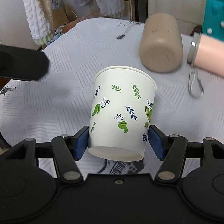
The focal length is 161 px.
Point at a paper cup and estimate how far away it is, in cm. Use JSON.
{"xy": [121, 114], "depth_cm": 12.1}
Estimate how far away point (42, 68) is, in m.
0.082
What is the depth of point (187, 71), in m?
0.268
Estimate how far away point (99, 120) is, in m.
0.123
